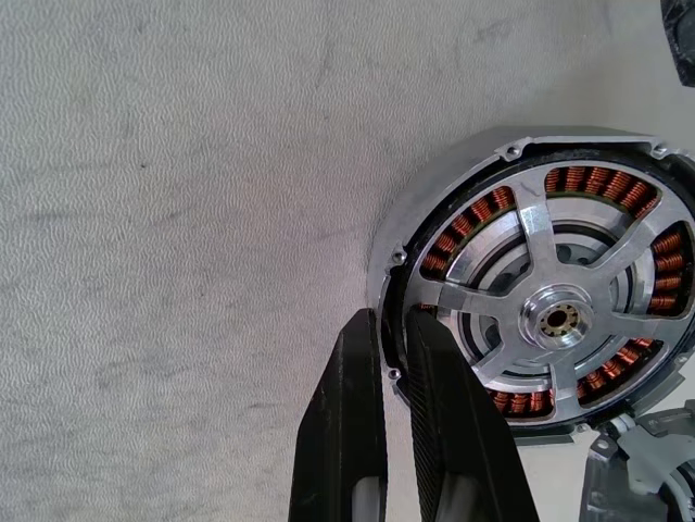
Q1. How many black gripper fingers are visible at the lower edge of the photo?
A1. Two

Q2. What's the range from the camera to the spoked rotor at (559, 321)? Use cm. Answer in a sentence.
A2. The camera is separated from the spoked rotor at (559, 321) by 10 cm.

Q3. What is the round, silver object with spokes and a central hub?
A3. An electric motor

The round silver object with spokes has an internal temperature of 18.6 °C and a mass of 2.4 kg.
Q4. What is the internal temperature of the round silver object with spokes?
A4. The internal temperature of the round silver object is 18.6 °C.

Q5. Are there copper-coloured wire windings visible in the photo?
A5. Yes

Q6. Measure the straight-line distance from the spoked rotor at (559, 321) to the motor housing at (434, 234). Use cm. Answer in a sentence.
A6. The 3D distance between the spoked rotor at (559, 321) and the motor housing at (434, 234) comes to 4 cm.

Q7. Are the camera and the spot at (540, 345) less than 8 cm apart?
A7. no

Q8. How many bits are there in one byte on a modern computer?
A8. Eight bits

